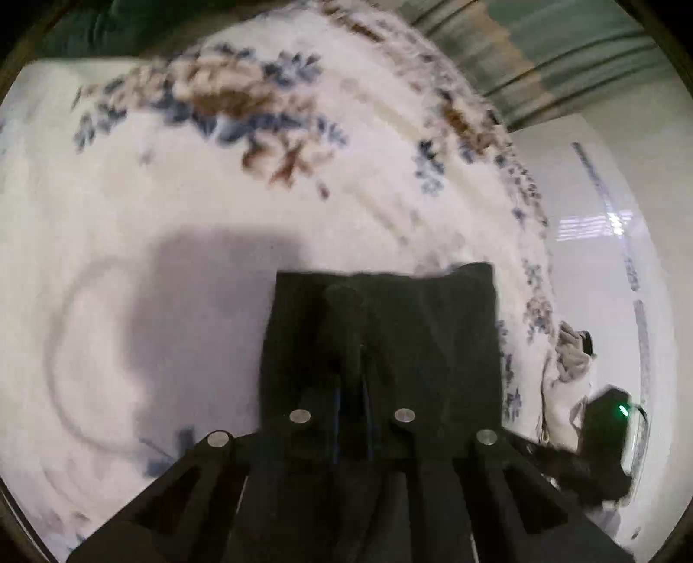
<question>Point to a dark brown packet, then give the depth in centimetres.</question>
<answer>not in view</answer>
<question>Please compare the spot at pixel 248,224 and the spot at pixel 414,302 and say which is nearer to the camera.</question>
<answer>spot at pixel 248,224</answer>
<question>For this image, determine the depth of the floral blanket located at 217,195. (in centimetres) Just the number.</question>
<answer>12.8</answer>
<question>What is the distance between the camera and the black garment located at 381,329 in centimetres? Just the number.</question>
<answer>16.4</answer>
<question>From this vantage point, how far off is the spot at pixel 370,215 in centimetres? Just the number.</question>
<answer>19.9</answer>
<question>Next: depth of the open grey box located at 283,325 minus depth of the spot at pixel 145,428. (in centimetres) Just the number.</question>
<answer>not in frame</answer>
